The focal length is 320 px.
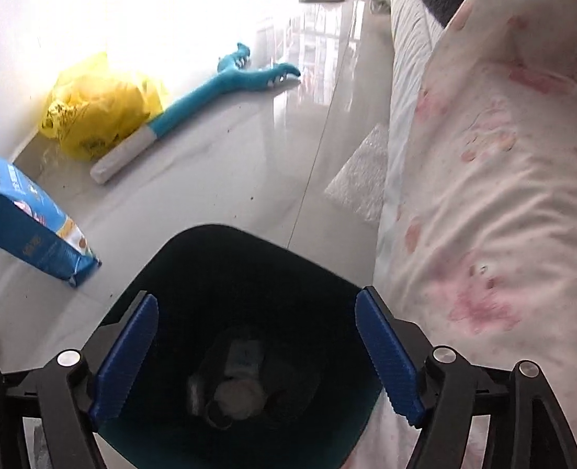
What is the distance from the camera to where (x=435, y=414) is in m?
0.059

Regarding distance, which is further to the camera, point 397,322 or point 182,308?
point 182,308

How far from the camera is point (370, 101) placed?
0.832 m

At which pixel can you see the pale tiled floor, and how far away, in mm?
(257, 177), 686 mm

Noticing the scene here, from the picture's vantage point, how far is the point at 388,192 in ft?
1.301

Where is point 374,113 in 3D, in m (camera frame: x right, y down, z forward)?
(0.237, -0.319, 0.804)

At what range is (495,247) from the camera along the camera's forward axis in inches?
5.82

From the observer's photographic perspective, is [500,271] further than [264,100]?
No

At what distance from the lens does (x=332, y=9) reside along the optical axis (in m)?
1.216

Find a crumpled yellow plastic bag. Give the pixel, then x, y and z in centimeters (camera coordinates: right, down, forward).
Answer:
(99, 104), at (-43.3, -29.5, 60.5)

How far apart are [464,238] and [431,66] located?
0.484 feet

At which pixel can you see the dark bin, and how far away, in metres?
(236, 376), 0.450 metres

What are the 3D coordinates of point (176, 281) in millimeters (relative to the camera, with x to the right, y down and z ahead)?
(-103, 45, 284)

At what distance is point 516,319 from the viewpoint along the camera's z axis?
11.6 cm

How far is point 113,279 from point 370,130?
2.240ft

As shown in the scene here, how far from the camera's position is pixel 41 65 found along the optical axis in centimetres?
55.9

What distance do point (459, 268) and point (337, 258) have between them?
1.378 feet

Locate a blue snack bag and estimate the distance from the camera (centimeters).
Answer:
(21,208), 35.8 centimeters

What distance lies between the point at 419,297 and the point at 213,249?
0.178m

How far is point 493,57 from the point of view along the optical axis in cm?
19.9

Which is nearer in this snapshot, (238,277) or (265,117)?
(238,277)
